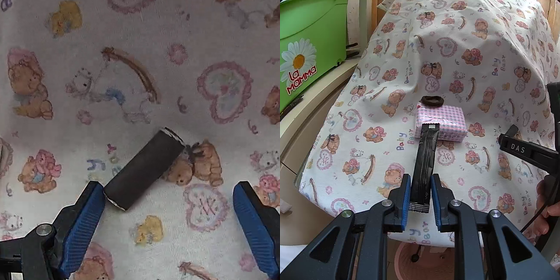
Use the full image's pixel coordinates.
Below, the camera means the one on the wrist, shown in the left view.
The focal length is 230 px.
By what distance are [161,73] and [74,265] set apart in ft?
0.315

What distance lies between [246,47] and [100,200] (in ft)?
0.356

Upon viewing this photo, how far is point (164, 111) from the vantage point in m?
0.124

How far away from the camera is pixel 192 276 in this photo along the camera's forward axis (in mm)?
100

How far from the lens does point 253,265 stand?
0.097 meters

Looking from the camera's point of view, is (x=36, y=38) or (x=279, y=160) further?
(x=279, y=160)

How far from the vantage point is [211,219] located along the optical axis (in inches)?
4.51

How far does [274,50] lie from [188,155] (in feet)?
0.253

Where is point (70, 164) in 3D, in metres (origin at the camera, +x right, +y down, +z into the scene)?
(-0.044, 0.015, 0.139)

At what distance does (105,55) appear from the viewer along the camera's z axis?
0.344 ft

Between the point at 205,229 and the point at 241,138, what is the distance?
0.059 m

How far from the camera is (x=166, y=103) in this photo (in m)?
0.121

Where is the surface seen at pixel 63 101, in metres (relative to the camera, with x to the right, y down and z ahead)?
(-0.044, -0.021, 0.123)

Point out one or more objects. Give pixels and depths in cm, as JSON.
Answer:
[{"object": "bear-print cloth", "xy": [170, 24], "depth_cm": 9.3}]

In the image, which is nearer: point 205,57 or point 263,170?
point 205,57

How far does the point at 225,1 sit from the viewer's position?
0.261ft

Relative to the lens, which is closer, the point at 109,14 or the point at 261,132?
the point at 109,14

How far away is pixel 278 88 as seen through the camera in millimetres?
113
